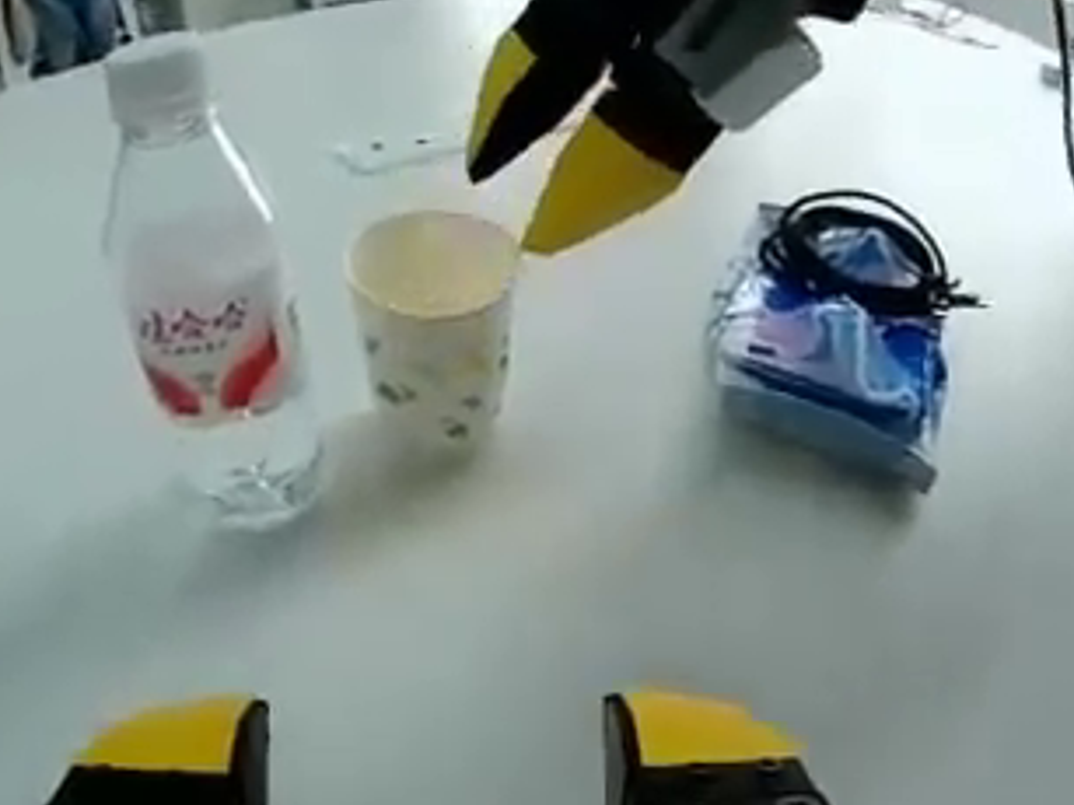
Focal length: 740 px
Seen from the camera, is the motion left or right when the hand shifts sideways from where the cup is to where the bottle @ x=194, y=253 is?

left

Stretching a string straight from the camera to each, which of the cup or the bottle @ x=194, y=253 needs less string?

the bottle

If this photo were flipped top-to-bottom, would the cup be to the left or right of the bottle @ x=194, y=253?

right

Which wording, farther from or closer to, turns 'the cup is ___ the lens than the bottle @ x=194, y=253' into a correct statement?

farther from

